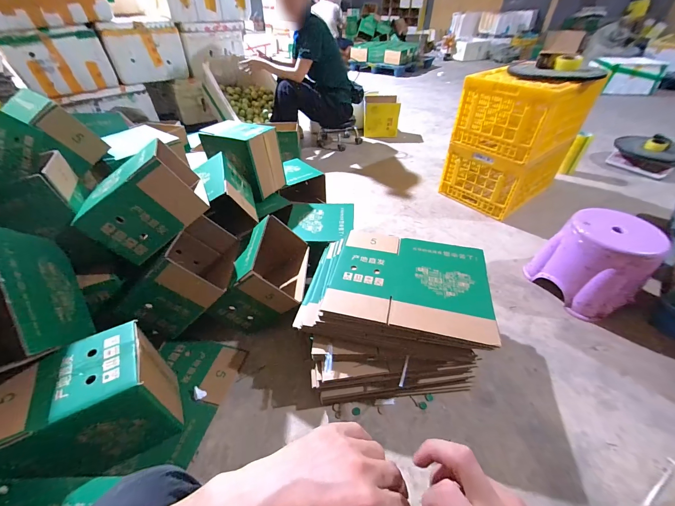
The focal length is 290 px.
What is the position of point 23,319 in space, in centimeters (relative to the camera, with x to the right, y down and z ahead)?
(-62.8, 13.2, 57.1)

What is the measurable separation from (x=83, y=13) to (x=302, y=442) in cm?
240.6

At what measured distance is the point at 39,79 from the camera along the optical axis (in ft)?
5.359

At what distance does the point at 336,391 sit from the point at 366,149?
1.831m

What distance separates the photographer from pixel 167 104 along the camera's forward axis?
216.7cm

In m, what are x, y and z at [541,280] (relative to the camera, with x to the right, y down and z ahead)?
(0.815, 0.112, 1.144)

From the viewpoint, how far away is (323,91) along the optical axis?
2015 millimetres

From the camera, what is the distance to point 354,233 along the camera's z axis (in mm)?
1005

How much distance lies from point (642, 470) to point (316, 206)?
128.7cm

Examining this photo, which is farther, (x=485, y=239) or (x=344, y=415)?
(x=485, y=239)

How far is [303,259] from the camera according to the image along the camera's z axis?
1.066m

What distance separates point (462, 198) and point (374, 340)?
46.57 inches

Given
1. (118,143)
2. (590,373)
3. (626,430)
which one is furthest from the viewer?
(118,143)

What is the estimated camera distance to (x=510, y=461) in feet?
2.359

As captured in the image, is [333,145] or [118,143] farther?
[333,145]

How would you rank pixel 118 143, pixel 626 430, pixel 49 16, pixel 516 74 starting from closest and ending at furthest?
pixel 626 430, pixel 118 143, pixel 516 74, pixel 49 16

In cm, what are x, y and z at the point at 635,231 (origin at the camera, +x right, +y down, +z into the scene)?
(97.7, -7.0, 93.7)

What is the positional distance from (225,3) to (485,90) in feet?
6.149

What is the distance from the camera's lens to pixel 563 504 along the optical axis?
65.3 centimetres

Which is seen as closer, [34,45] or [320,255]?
[320,255]

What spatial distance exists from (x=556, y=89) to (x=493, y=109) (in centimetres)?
24.7

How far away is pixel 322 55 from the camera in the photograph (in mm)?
1836

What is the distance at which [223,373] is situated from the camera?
2.991 ft
